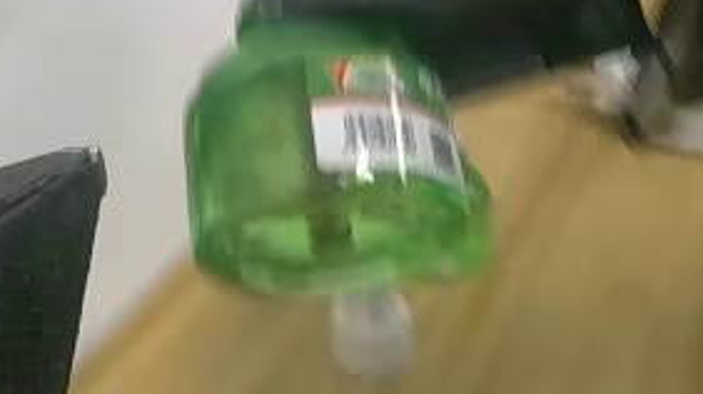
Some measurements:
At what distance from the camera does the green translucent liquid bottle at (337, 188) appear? 12.4 centimeters.
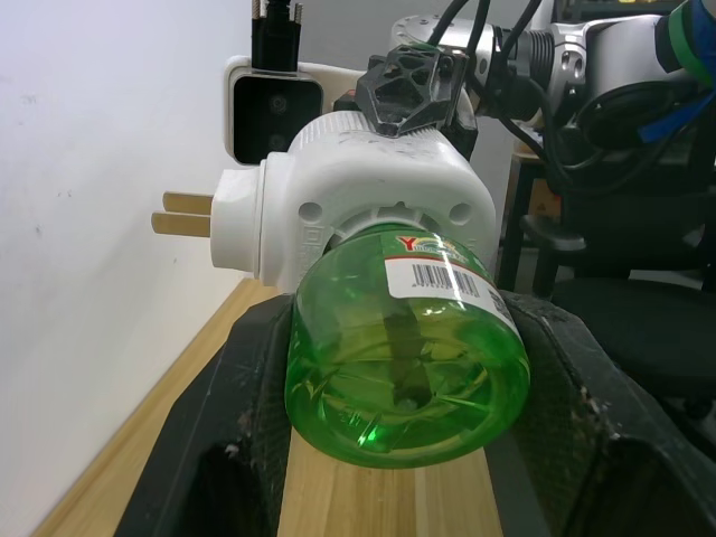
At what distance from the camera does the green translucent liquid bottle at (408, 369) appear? 7.3 centimeters.
